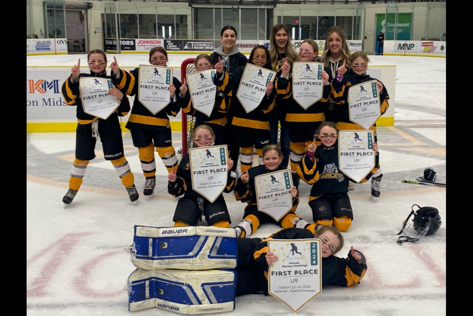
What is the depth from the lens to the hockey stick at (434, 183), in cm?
501.6
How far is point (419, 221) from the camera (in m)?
3.562
